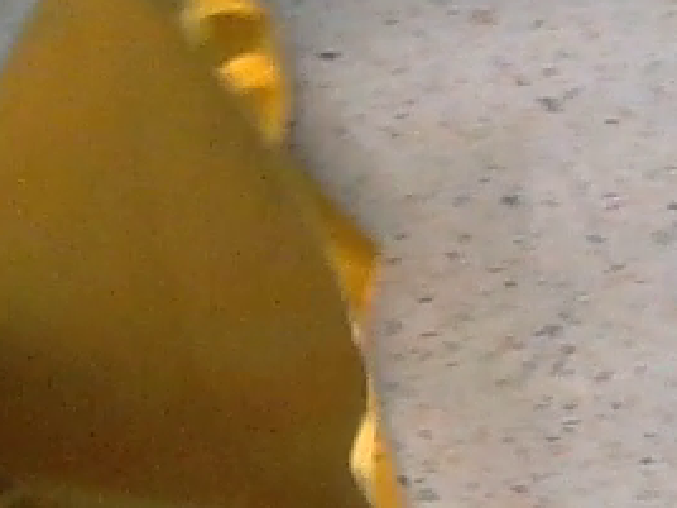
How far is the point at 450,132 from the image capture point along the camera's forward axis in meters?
0.253

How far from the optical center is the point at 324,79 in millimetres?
256

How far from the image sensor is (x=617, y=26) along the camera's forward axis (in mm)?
245

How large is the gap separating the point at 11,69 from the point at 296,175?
0.073 metres

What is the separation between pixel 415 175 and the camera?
255mm

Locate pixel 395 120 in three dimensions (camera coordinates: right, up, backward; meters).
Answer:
(0.015, 0.034, -0.255)

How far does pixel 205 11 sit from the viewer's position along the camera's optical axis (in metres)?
0.248

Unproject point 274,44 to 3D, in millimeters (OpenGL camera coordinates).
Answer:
(-16, 53, -257)

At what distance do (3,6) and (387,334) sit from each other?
0.427 ft

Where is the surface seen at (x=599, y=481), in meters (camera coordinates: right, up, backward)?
(0.069, -0.060, -0.254)

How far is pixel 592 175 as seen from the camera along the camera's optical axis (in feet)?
0.816

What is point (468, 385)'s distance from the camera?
0.257m

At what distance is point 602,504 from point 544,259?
6.7cm

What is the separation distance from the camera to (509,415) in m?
0.256

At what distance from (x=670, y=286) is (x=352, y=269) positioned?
82mm

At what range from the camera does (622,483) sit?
0.830 feet
